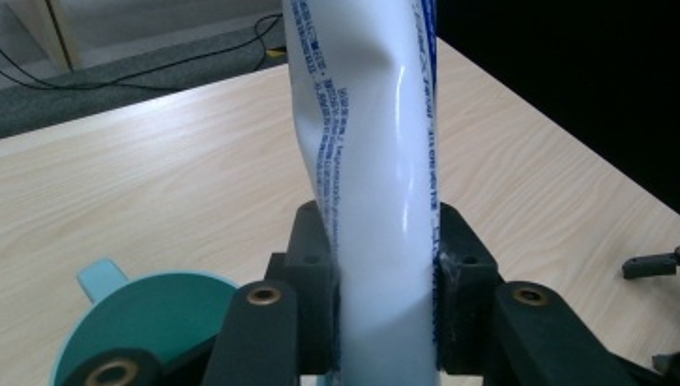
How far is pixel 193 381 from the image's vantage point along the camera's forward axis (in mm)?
67

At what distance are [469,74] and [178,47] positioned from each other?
1.315 meters

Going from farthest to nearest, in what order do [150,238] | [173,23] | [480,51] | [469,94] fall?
[173,23]
[480,51]
[469,94]
[150,238]

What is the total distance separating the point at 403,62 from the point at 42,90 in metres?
1.532

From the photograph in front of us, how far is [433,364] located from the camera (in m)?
0.082

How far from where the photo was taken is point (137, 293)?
182mm

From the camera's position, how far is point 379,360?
0.079m

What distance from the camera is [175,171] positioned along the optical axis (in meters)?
0.350

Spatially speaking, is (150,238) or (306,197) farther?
(306,197)

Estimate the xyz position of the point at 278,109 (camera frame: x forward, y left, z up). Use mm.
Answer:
(429, 65, 87)

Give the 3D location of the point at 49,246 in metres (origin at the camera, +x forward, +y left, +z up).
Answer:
(0.283, 0.206, -0.038)

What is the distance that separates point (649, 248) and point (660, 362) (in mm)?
150

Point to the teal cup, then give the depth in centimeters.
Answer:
[148,319], 19.6 centimeters

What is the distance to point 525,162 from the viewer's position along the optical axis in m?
0.464

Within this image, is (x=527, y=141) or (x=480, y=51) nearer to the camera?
(x=527, y=141)

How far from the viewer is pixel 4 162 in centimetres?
31.9

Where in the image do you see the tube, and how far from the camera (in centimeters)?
(379, 169), 7.9 centimeters

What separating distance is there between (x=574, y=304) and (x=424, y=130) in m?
0.345

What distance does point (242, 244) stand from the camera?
31.8 cm
